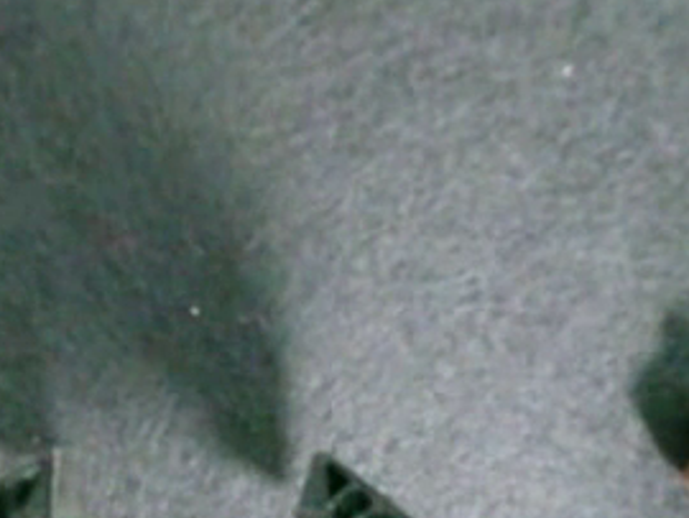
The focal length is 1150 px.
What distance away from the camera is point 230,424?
128 millimetres

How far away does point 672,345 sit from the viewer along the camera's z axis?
134mm

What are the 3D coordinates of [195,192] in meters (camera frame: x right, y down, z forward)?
(-0.016, -0.007, 0.124)

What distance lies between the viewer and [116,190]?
0.403 feet

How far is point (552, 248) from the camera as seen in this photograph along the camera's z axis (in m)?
0.131

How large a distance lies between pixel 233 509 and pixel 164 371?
0.018 m

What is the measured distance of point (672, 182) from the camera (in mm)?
132

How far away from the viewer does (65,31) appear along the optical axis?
0.120 meters

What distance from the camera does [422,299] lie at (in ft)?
0.425

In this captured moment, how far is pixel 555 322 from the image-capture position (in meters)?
0.132

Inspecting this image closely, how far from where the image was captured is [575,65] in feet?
0.421

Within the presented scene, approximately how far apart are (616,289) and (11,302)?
66 millimetres

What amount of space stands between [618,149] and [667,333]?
21 mm

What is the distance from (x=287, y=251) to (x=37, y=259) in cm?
2.7

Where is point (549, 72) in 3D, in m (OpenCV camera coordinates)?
(0.021, -0.019, 0.128)

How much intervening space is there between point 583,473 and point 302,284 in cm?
3.9

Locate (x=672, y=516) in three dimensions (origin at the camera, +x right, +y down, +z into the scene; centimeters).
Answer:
(3.7, 3.0, 13.8)
